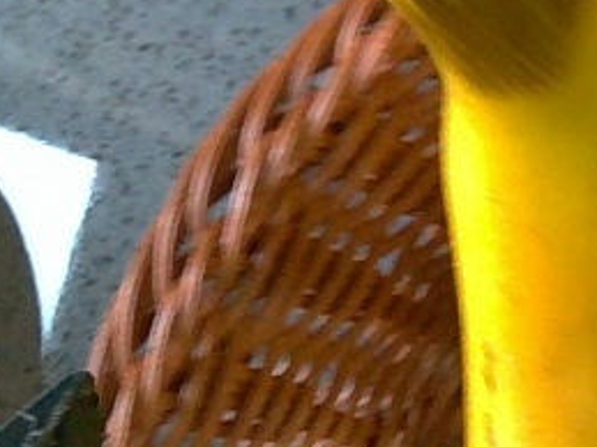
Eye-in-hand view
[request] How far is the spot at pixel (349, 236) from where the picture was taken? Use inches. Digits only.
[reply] 6.0
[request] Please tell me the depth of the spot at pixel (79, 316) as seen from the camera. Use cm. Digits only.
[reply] 22.6
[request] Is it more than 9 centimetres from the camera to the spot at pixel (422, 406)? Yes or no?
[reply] Yes.
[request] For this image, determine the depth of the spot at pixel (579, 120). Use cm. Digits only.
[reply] 9.8
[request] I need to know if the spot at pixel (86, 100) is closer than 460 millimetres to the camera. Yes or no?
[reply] Yes.
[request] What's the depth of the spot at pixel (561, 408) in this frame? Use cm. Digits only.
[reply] 10.4
